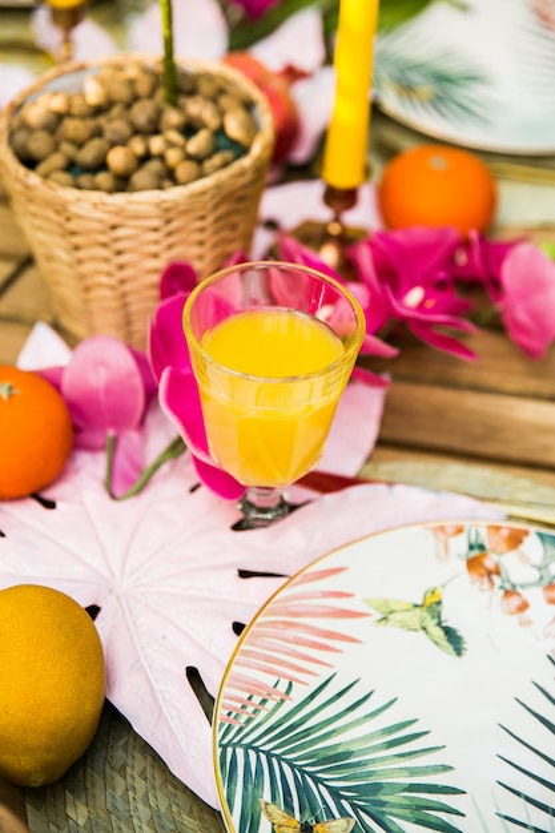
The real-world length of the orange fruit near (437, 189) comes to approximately 6.9 centimetres.
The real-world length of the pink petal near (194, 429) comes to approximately 6.7 centimetres.
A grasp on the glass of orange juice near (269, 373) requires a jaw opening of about 7.0 centimetres.
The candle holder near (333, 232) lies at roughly 73.9 centimetres from the camera.
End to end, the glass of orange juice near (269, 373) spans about 11.8 centimetres.
